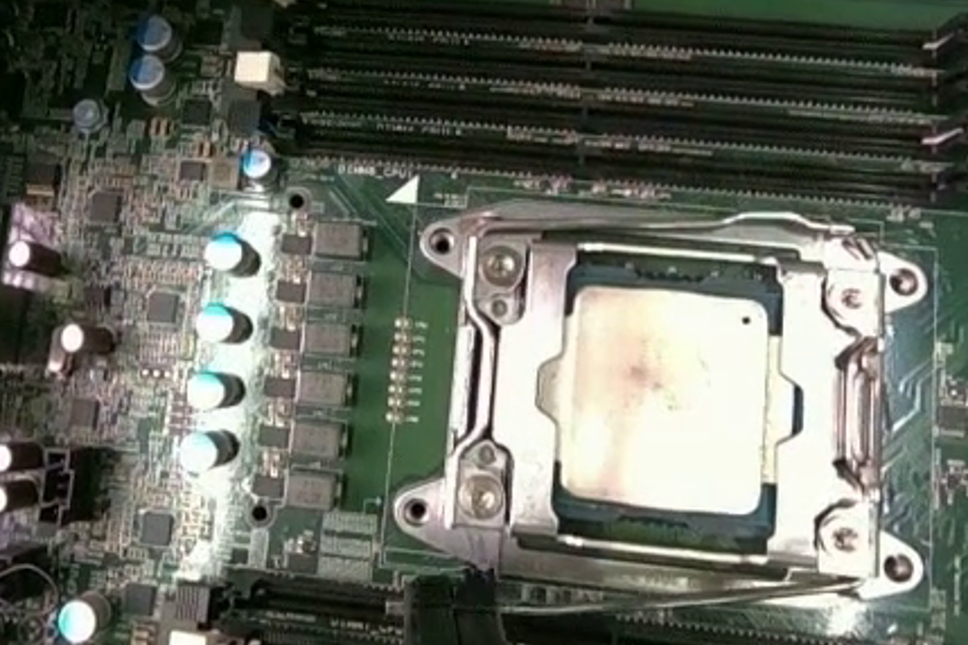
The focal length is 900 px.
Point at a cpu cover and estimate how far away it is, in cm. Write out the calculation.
Position in the image: (860, 416)
Edges: (451, 397), (886, 420)
Size in the image = √((886 − 451)² + (420 − 397)²) = 436 px
Real size ≈ 8.4 cm
Depth = focal length × real size ÷ size in the image = 900 × 8.4 ÷ 436 = 17.3 cm
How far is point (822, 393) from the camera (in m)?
0.173
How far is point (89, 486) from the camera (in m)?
0.187
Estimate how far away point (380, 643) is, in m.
0.175
